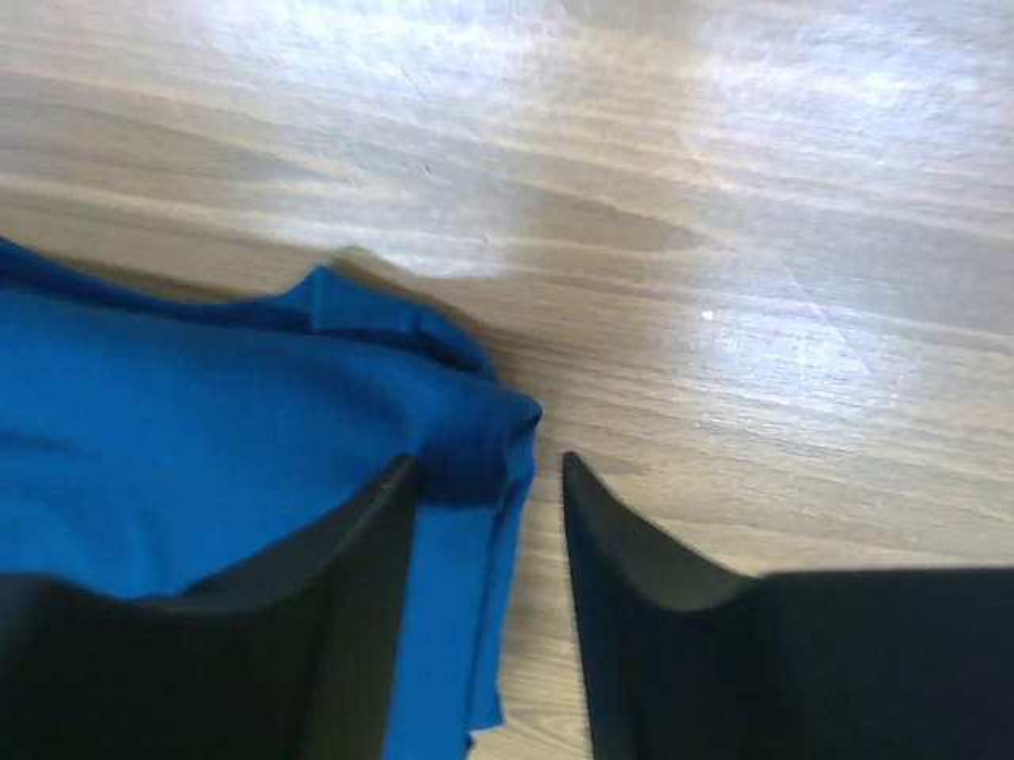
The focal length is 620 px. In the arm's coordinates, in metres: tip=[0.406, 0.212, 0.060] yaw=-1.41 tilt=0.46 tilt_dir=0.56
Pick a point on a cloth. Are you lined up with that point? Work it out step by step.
Cloth: at (178, 434)
Going straight down, the gripper lands at: (503, 423)
Error right in the image ≈ -0.093 m
Error up in the image ≈ -0.007 m
Image right, in the arm's axes = (cos(yaw), sin(yaw)) = (cos(-1.41), sin(-1.41)) = (0.160, -0.987)
Image up, in the arm's axes = (-sin(yaw), cos(yaw)) = (0.987, 0.160)
Move = error right * image right + error up * image up = -0.093 * (0.160, -0.987) + (-0.007) * (0.987, 0.160) = (-0.022, 0.091) m
Goal = tip + move = (0.406, 0.212) + (-0.022, 0.091) = (0.384, 0.303) m
Length of the move = sqrt((-0.022)^2 + 0.091^2) = 0.094 m
Lined up (within 0.02 m)? 0.094 >= 0.02, so no
